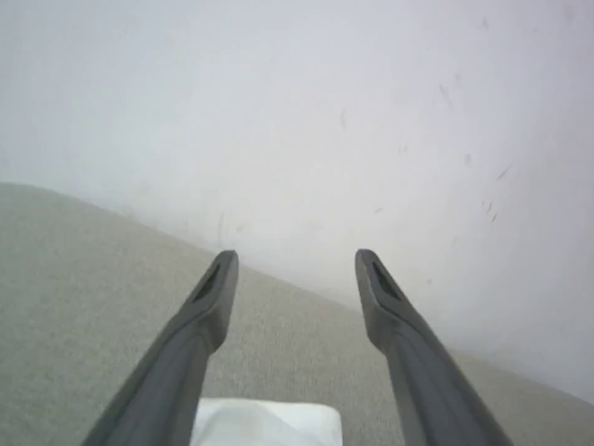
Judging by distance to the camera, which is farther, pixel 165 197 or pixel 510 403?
pixel 165 197

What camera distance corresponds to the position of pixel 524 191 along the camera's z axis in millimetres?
473

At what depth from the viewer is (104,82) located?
46.4 cm

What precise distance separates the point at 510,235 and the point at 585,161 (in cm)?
15.8

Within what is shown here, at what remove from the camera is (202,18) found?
42.1 centimetres

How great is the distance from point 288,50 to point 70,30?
32.3cm

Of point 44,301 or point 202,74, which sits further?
point 202,74

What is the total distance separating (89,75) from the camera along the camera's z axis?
0.462 m

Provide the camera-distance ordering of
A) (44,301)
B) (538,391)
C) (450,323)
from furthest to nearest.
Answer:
(450,323), (538,391), (44,301)

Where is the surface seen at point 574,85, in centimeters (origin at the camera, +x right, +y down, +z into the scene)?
(40.2, -20.0, 41.0)

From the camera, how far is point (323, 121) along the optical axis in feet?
1.512

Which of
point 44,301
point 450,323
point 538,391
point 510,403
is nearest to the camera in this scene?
point 44,301

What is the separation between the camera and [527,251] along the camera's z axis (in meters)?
0.511

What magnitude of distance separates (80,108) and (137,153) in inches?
4.27

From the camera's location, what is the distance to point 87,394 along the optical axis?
19.8cm

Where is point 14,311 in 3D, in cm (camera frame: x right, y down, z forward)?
(-21.0, 6.6, 22.8)

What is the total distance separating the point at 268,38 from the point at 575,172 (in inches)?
20.24

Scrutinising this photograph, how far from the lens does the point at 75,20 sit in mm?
433

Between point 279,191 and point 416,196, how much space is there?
223mm

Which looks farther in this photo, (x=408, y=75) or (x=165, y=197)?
(x=165, y=197)

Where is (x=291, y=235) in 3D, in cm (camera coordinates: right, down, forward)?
(-1.0, 2.3, 53.8)

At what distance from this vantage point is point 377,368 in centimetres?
33.5

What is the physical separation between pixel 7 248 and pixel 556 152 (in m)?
0.700
